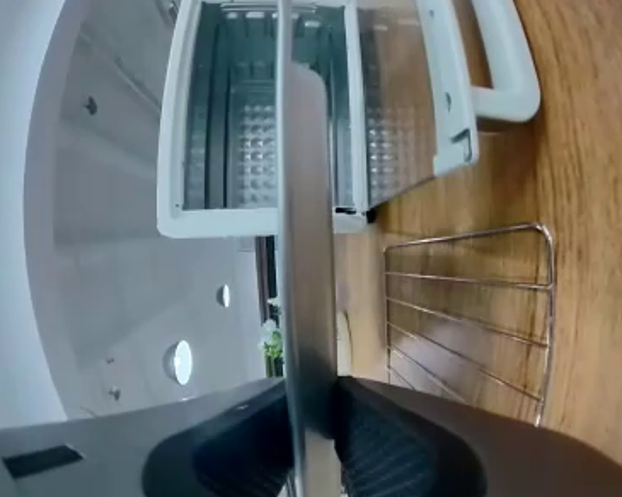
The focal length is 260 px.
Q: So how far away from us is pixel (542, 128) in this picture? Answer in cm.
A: 9.7 cm
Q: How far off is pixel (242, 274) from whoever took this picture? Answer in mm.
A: 5933 mm
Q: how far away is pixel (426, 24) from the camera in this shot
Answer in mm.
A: 102 mm
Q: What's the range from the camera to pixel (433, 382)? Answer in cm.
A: 20.6 cm
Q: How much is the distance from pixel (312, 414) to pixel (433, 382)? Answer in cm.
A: 17.4 cm
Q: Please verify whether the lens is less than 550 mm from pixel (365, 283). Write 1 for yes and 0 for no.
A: 1
